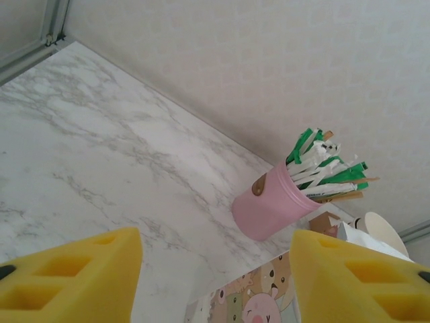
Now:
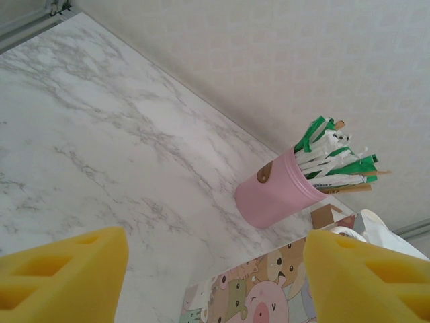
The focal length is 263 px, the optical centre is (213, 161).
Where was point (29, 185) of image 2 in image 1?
[29, 212]
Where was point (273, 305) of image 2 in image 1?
[268, 317]
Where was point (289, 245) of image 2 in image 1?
[280, 257]
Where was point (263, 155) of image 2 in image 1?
[259, 167]
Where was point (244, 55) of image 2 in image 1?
[233, 72]
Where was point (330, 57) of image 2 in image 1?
[316, 70]
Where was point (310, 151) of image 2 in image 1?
[300, 162]
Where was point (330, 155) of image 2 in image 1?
[319, 165]
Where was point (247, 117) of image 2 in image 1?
[240, 131]
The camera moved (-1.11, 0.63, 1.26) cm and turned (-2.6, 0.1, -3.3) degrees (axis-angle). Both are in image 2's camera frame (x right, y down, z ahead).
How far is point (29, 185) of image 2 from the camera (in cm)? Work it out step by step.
In image 1: (29, 212)
Lens distortion: small
Without the rotation = (29, 212) rotated by (2.6, -0.1, 3.3) degrees = (27, 189)
Disparity in y = 189 - 185 = 4 px, too small to triangulate
Depth by eye ≈ 31.9 cm
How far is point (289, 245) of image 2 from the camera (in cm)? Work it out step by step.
In image 1: (280, 257)
Lens distortion: small
Without the rotation = (280, 257) rotated by (2.6, -0.1, 3.3) degrees = (273, 247)
Disparity in x = 273 - 289 = -16 px
Pixels from centre = 273 - 213 = 60 px
Depth = (focal length × move right - pixels from centre × move ahead) / disparity = (263 × (-1.11) - 60 × 1.26) / (-16) = (-291.93 - 75.6) / (-16) = -367.53 / (-16) = 23.0 cm
